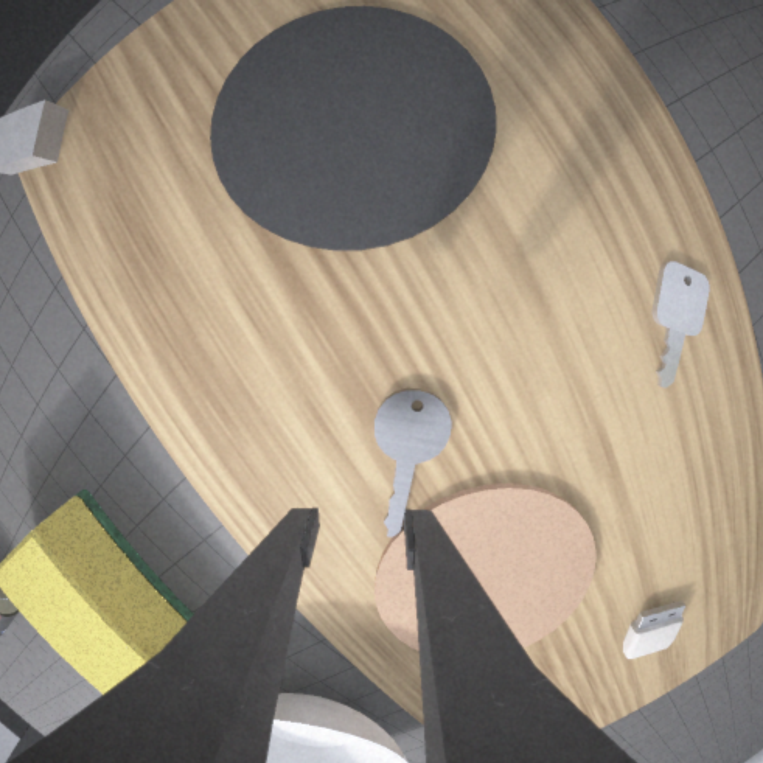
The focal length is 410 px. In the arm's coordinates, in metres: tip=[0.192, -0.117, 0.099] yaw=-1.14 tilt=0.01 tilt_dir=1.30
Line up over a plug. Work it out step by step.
Plug: pixel (653, 630)
Going straight down, the gripper lands at: (369, 447)
Gap right in the image: about 0.143 m
Gap up in the image: about -0.099 m
Image right, in the arm's axes = (cos(yaw), sin(yaw)) = (cos(-1.14), sin(-1.14)) = (0.418, -0.909)
Image up, in the arm's axes = (-sin(yaw), cos(yaw)) = (0.909, 0.418)
Move = gap right * image right + gap up * image up = 0.143 * (0.418, -0.909) + (-0.099) * (0.909, 0.418) = (-0.030, -0.171) m
Goal = tip + move = (0.192, -0.117) + (-0.030, -0.171) = (0.162, -0.288) m
Length of the move = sqrt((-0.030)^2 + (-0.171)^2) = 0.174 m
Lined up before the move (within 0.02 m)? 0.174 >= 0.02, so no
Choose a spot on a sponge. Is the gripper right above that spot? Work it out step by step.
Sponge: pixel (90, 592)
Going straight down, the gripper lands at: (369, 447)
Gap right in the image: about -0.111 m
Gap up in the image: about -0.052 m
Image right, in the arm's axes = (cos(yaw), sin(yaw)) = (cos(-1.14), sin(-1.14)) = (0.418, -0.909)
Image up, in the arm's axes = (-sin(yaw), cos(yaw)) = (0.909, 0.418)
Move = gap right * image right + gap up * image up = -0.111 * (0.418, -0.909) + (-0.052) * (0.909, 0.418) = (-0.094, 0.079) m
Goal = tip + move = (0.192, -0.117) + (-0.094, 0.079) = (0.098, -0.038) m
Length of the move = sqrt((-0.094)^2 + 0.079^2) = 0.123 m
Lined up (within 0.02 m)? 0.123 >= 0.02, so no
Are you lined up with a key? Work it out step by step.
Key: pixel (409, 442)
Going straight down, the gripper lands at: (369, 447)
Gap right in the image: about 0.014 m
Gap up in the image: about 0.004 m
Image right, in the arm's axes = (cos(yaw), sin(yaw)) = (cos(-1.14), sin(-1.14)) = (0.418, -0.909)
Image up, in the arm's axes = (-sin(yaw), cos(yaw)) = (0.909, 0.418)
Move = gap right * image right + gap up * image up = 0.014 * (0.418, -0.909) + 0.004 * (0.909, 0.418) = (0.009, -0.011) m
Goal = tip + move = (0.192, -0.117) + (0.009, -0.011) = (0.201, -0.128) m
Length of the move = sqrt(0.009^2 + (-0.011)^2) = 0.014 m
Lined up (within 0.02 m)? 0.014 < 0.02, so yes
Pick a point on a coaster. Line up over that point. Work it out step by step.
Coaster: pixel (507, 557)
Going straight down, the gripper lands at: (369, 447)
Gap right in the image: about 0.053 m
Gap up in the image: about -0.044 m
Image right, in the arm's axes = (cos(yaw), sin(yaw)) = (cos(-1.14), sin(-1.14)) = (0.418, -0.909)
Image up, in the arm's axes = (-sin(yaw), cos(yaw)) = (0.909, 0.418)
Move = gap right * image right + gap up * image up = 0.053 * (0.418, -0.909) + (-0.044) * (0.909, 0.418) = (-0.018, -0.067) m
Goal = tip + move = (0.192, -0.117) + (-0.018, -0.067) = (0.174, -0.184) m
Length of the move = sqrt((-0.018)^2 + (-0.067)^2) = 0.069 m
Lined up before the move (within 0.02 m)? 0.069 >= 0.02, so no
